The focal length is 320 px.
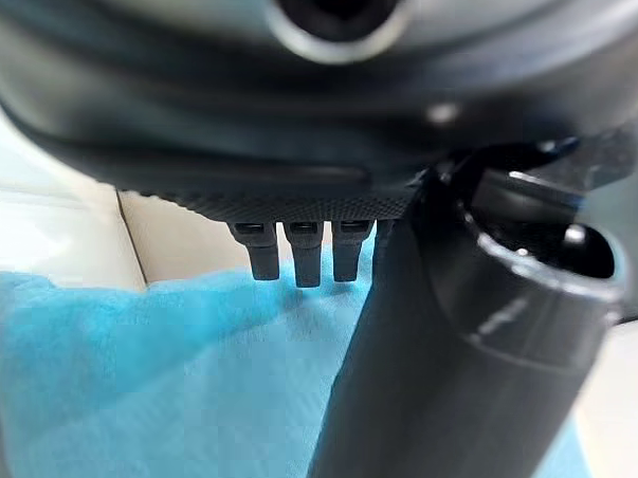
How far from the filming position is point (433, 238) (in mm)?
62

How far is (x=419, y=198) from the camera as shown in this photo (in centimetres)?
6.8

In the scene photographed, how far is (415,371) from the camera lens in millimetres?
65

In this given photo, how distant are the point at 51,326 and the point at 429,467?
174mm

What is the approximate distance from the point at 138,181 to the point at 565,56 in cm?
7.2

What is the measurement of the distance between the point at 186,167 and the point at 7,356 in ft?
0.534

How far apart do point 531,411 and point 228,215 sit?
8.3cm

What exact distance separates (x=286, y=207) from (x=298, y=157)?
27mm

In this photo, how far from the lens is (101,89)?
0.051 metres

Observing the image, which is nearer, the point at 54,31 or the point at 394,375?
the point at 54,31

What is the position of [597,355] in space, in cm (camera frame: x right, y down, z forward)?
(5.2, 2.2, 5.6)

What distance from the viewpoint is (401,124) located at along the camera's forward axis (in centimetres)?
5.3

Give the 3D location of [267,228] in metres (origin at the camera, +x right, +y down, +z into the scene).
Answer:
(-0.019, -0.004, 0.122)

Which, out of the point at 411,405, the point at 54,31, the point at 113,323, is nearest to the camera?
the point at 54,31

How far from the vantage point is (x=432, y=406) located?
6.4 cm

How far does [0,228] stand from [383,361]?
9.77 inches

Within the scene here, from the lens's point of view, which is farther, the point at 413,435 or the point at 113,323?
the point at 113,323

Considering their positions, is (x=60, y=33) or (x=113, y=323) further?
(x=113, y=323)

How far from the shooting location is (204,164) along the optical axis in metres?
0.062

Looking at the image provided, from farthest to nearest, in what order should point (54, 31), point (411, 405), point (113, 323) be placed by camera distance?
point (113, 323) → point (411, 405) → point (54, 31)

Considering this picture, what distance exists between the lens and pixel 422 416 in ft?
0.215

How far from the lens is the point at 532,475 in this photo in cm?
7.0

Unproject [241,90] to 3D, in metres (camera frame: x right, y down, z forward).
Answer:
(-0.012, -0.023, 0.051)
